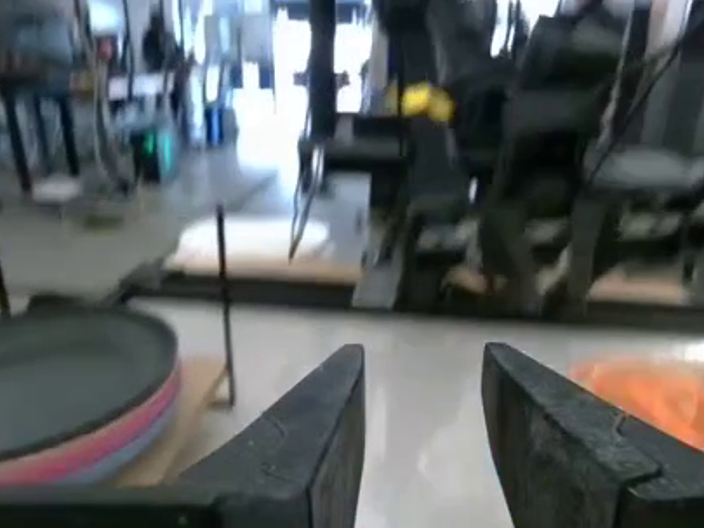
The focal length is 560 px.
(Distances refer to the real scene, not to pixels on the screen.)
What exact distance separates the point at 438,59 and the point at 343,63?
1.425 feet

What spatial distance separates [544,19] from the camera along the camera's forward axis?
0.412 metres

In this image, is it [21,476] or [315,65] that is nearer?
[21,476]

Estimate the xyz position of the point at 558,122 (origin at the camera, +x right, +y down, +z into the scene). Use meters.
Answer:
(0.133, -0.091, 0.358)

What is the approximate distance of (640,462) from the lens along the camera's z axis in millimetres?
60

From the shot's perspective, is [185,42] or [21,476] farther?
[185,42]

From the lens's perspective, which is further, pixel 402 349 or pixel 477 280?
pixel 477 280

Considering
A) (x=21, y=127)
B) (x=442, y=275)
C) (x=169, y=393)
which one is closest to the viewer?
(x=169, y=393)

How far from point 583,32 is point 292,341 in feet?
1.299

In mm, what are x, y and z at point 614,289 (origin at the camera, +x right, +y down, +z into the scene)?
(349, 33, 729)

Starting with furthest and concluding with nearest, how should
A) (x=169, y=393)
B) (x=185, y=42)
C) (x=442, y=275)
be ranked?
1. (x=185, y=42)
2. (x=442, y=275)
3. (x=169, y=393)

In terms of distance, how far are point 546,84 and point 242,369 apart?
37.0 cm

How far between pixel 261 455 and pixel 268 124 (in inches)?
194.86

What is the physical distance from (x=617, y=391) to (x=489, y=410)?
1.549 ft

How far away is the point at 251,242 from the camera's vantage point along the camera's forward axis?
57.79 inches

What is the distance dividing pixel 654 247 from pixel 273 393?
0.336 meters

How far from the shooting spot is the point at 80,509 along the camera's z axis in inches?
1.37

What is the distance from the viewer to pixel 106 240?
3.301 metres

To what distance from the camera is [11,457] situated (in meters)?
0.282

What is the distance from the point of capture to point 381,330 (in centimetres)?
62.8

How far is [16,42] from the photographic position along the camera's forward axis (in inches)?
135.67

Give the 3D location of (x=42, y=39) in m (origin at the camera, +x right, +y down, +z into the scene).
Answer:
(-1.900, -1.384, 3.555)

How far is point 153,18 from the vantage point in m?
4.506
